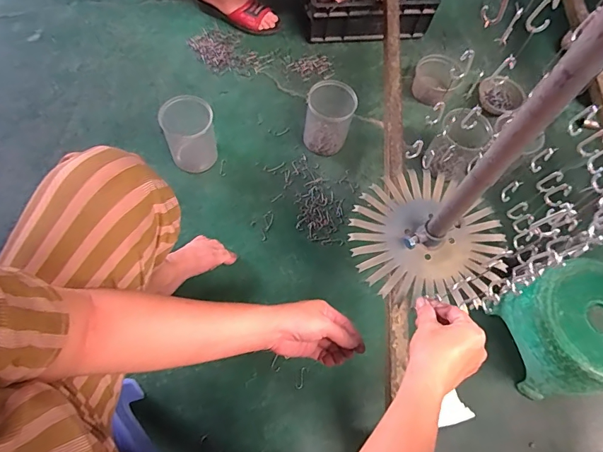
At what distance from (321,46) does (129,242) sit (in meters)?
0.878

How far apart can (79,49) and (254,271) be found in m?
0.708

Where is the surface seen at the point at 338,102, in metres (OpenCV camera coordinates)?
(0.089, -0.300, 0.997)

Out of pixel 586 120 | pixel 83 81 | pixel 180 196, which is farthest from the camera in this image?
pixel 83 81

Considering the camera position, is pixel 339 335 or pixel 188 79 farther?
pixel 188 79

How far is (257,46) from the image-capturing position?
1.100 metres

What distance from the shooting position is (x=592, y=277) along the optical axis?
27.42 inches

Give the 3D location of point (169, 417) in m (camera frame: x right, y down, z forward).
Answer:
(-0.226, 0.327, 0.701)

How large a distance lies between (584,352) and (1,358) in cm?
74.3

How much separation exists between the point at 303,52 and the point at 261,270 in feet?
2.062

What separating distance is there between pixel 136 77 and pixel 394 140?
641 mm

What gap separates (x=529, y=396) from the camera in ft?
2.510

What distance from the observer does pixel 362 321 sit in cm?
80.6

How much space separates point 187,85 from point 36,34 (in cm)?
40.3

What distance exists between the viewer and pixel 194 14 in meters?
1.094

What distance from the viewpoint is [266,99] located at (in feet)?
3.314

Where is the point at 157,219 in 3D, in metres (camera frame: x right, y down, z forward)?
(-0.169, -0.008, 0.482)

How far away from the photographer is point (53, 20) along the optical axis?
1048mm

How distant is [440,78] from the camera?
103.0cm

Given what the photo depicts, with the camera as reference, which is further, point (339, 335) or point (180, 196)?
point (180, 196)

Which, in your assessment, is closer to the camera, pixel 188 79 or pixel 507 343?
pixel 507 343

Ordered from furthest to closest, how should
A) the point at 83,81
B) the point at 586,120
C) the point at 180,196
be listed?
the point at 83,81 → the point at 180,196 → the point at 586,120

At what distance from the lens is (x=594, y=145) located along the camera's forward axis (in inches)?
15.81
